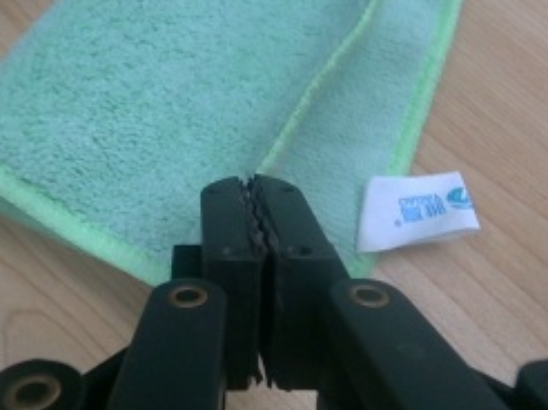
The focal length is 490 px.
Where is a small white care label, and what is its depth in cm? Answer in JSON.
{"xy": [415, 206], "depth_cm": 14.6}
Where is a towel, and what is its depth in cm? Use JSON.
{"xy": [232, 52], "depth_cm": 16.9}
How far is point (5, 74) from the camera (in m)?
0.17
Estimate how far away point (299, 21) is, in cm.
17.5
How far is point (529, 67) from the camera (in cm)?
16.7
